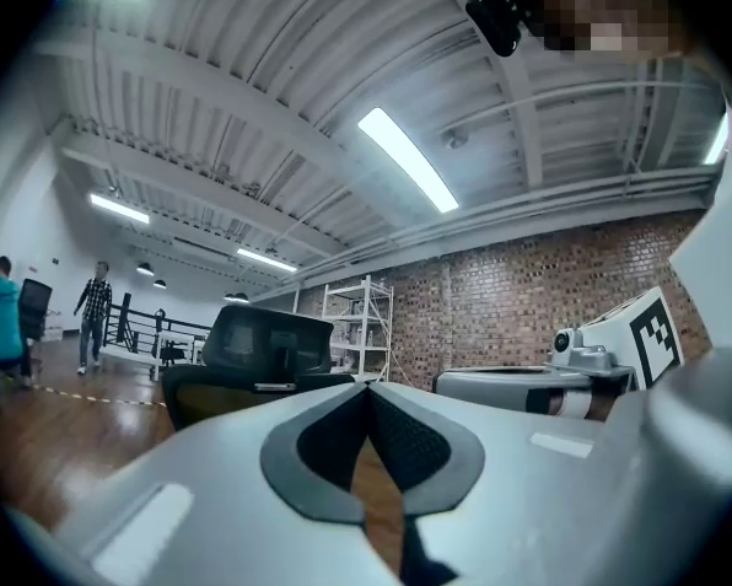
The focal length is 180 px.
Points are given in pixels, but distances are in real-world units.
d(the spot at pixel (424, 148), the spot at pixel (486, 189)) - 104 centimeters
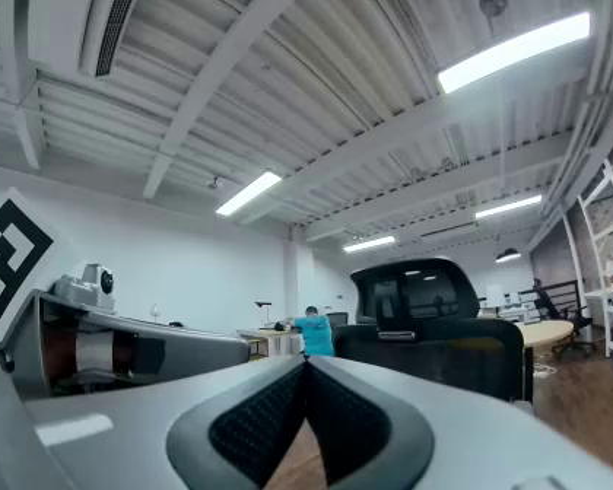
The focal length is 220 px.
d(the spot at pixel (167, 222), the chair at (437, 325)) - 379 centimeters
